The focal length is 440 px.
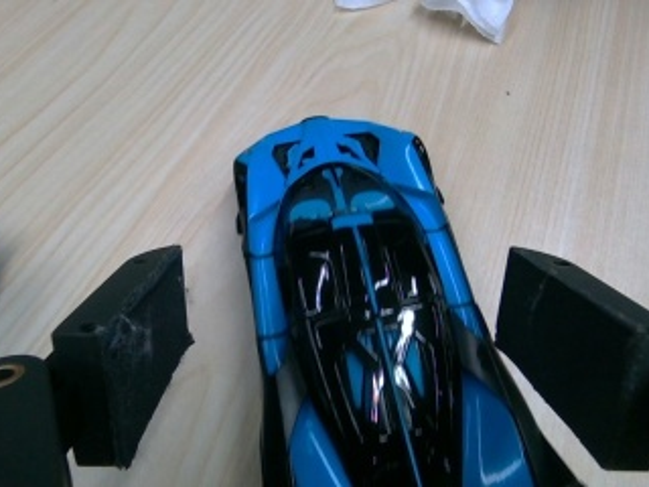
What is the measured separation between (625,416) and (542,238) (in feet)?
0.344

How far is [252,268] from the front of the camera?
129 millimetres

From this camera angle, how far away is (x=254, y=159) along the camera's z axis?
0.495 feet

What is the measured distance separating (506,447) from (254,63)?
188mm

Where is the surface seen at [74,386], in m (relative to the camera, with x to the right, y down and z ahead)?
(-0.037, 0.021, 0.063)

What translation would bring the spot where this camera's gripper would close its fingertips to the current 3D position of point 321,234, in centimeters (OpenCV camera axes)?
(-0.5, -1.0, 1.1)

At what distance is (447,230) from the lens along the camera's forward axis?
5.34 inches

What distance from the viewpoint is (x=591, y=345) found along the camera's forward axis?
2.80 inches

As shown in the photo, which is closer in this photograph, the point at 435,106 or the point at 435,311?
the point at 435,311

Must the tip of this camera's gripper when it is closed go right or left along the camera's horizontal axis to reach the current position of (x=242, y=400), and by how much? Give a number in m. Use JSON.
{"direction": "left", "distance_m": 0.029}

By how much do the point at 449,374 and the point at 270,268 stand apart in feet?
0.182

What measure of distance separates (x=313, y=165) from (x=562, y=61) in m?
0.142

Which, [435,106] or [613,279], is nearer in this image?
[613,279]

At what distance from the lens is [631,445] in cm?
6.7

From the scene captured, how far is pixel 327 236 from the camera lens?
0.124 metres

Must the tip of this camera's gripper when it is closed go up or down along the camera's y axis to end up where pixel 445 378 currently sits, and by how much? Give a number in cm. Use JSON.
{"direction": "down", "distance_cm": 2.5}

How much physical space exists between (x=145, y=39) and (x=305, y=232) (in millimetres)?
163

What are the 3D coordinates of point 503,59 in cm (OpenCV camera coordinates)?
(8.4, -8.6, 21.0)

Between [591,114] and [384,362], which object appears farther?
[591,114]

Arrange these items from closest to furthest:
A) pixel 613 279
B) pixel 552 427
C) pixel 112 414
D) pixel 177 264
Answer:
pixel 112 414 → pixel 177 264 → pixel 552 427 → pixel 613 279

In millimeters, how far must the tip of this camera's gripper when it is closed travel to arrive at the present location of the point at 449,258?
36

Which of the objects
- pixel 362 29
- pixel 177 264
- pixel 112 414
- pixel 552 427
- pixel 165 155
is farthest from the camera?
pixel 362 29

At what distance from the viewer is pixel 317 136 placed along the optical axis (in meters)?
0.158

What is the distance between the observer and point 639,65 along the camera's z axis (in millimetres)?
207

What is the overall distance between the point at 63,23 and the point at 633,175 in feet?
0.924

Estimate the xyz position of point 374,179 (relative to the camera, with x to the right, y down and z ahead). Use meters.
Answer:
(0.016, -0.020, 0.142)

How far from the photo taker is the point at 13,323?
14.4cm
